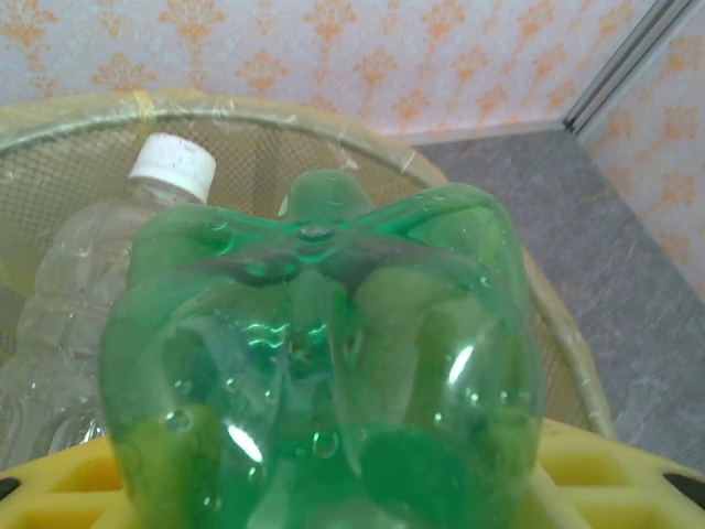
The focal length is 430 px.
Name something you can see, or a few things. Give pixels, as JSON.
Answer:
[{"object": "clear bottle", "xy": [67, 299]}]

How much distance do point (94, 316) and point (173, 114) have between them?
8.7 centimetres

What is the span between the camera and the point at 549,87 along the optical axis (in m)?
0.68

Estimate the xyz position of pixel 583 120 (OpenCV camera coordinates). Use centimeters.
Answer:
(40.8, -25.0, 74.2)

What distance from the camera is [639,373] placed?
503 millimetres

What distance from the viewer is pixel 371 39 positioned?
19.71 inches

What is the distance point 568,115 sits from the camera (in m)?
0.76

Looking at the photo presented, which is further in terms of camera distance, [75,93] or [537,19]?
[537,19]

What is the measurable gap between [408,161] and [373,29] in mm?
377

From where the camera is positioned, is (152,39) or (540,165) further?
(540,165)

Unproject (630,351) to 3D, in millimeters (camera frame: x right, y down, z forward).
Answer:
(341, 103, 517)

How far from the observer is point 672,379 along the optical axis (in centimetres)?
50.8

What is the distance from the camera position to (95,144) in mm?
169

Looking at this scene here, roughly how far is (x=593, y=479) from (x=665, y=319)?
0.61 m

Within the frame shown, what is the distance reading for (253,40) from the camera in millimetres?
453

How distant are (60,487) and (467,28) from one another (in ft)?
1.99

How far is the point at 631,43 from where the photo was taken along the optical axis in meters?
0.64
